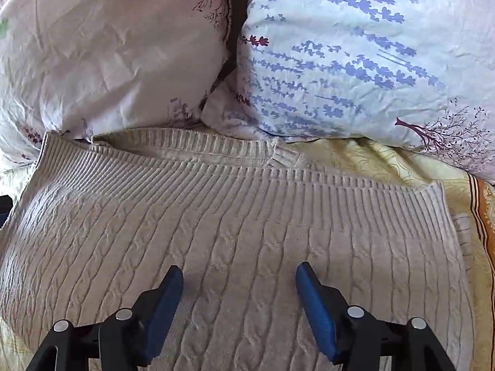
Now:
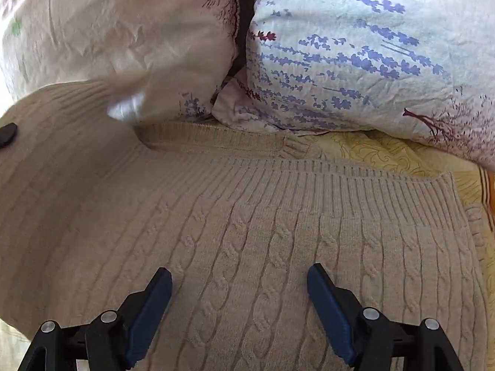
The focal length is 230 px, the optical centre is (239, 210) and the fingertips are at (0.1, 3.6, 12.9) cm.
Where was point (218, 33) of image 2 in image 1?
[209, 36]
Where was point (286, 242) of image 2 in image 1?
[274, 253]
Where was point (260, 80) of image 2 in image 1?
[251, 85]
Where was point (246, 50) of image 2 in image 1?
[237, 54]
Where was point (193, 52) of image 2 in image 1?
[182, 56]
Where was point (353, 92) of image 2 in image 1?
[345, 101]
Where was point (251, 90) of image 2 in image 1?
[240, 94]
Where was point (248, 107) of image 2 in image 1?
[237, 113]
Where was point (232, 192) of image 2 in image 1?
[220, 203]
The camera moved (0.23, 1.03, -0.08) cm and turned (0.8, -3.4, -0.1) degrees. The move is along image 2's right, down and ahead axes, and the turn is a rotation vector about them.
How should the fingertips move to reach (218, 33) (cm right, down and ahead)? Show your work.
Same point in image 1: (209, 36)
Lens distortion: too large to triangulate
Estimated depth ≈ 15.2 cm
Right of the camera ≈ -1.8 cm
Down from the camera ≈ -15.1 cm
Offset = (right, down, depth) - fingertips = (-1.8, -15.1, 15.2) - (0.1, 3.6, 12.9) = (-1.9, -18.7, 2.3) cm
Between the fingers? no
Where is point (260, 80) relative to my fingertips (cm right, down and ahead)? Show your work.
Same point in image 1: (251, 85)
Lens distortion: too large to triangulate
Estimated depth ≈ 18.6 cm
Right of the camera ≈ 1.9 cm
Down from the camera ≈ -12.0 cm
Offset = (right, down, depth) - fingertips = (1.9, -12.0, 18.6) - (0.1, 3.6, 12.9) = (1.8, -15.6, 5.7) cm
Between the fingers? no
